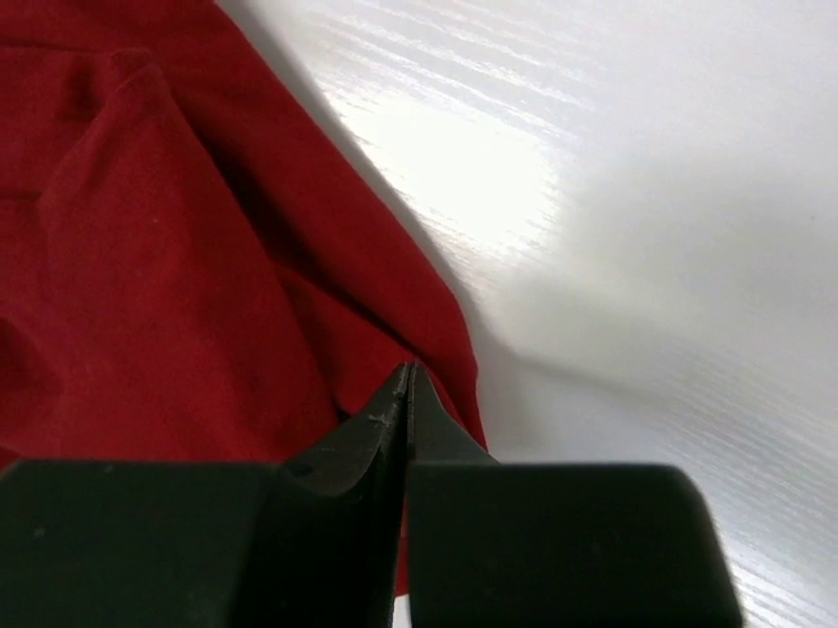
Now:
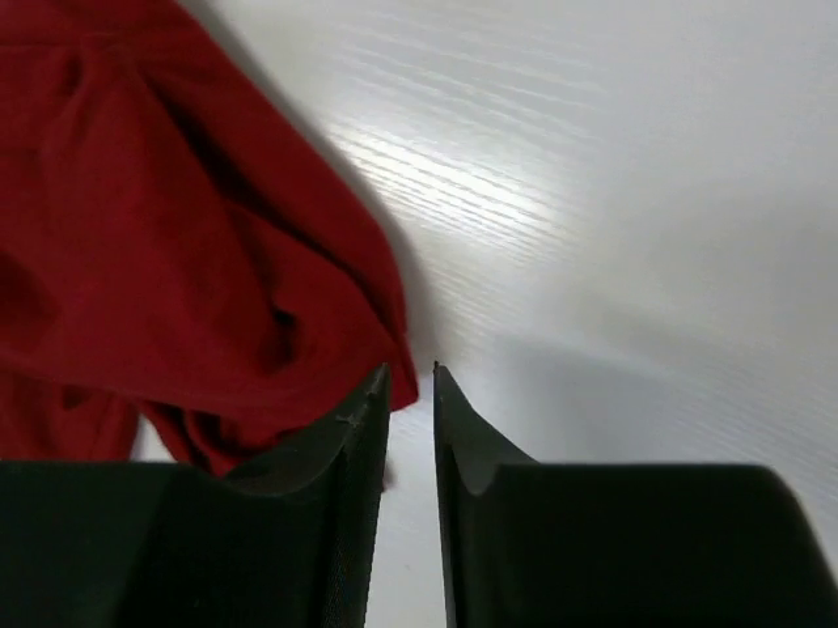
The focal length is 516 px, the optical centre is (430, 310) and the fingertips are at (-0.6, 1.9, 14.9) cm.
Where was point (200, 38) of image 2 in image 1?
[242, 49]
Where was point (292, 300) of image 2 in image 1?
[357, 396]
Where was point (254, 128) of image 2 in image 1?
[305, 166]
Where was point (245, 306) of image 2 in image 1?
[304, 407]
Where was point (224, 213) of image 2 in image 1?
[278, 286]
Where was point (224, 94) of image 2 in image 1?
[269, 122]
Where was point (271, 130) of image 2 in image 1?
[324, 168]
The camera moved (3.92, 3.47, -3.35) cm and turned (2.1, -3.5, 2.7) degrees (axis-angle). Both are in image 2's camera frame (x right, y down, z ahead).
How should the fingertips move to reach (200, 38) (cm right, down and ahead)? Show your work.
In image 1: (242, 49)
Lens distortion: small
With the camera's turn undone = (242, 49) rotated by (-2.1, 3.5, -2.7) degrees = (269, 85)
Parallax in x = 269 − 200 = 69 px
Pixels from centre = 269 − 430 = -161 px
Depth = (focal length × move right − pixels from centre × move ahead) / parallax = (516 × 3.92 − (-161) × (-3.35)) / 69 = (2022.72 − 539.35) / 69 = 1483.37 / 69 = 21.5 cm
Right of the camera ≈ -9.7 cm
Down from the camera ≈ -11.5 cm
From the fingertips = (right, down, depth) − fingertips = (-9.7, -11.5, 21.5) − (-0.6, 1.9, 14.9) = (-9.1, -13.4, 6.6) cm
Would closing now pinch that exact spot? no
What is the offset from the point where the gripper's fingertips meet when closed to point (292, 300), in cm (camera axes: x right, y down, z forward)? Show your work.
In image 1: (357, 396)
Lens distortion: small
With the camera's turn undone = (357, 396) rotated by (-2.1, 3.5, -2.7) degrees = (393, 418)
Parallax in y = 418 − 300 = 118 px
Pixels from centre = 418 − 310 = 108 px
Depth = (focal length × move down − pixels from centre × move ahead) / parallax = (516 × 3.47 − 108 × (-3.35)) / 118 = (1790.52 − (-361.8)) / 118 = 2152.32 / 118 = 18.2 cm
Right of the camera = (x − centre x) × depth / focal length = (292 − 430) × 18.2 / 516 = -4.9 cm
Down from the camera = (y − centre y) × depth / focal length = (300 − 310) × 18.2 / 516 = -0.4 cm
From the fingertips = (right, down, depth) − fingertips = (-4.9, -0.4, 18.2) − (-0.6, 1.9, 14.9) = (-4.3, -2.3, 3.3) cm
Would closing now pinch that exact spot? no
